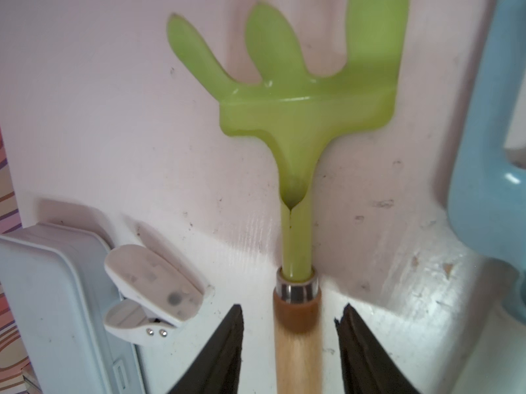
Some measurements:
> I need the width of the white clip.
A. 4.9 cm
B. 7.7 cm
A.
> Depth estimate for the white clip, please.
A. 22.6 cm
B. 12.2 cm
B.
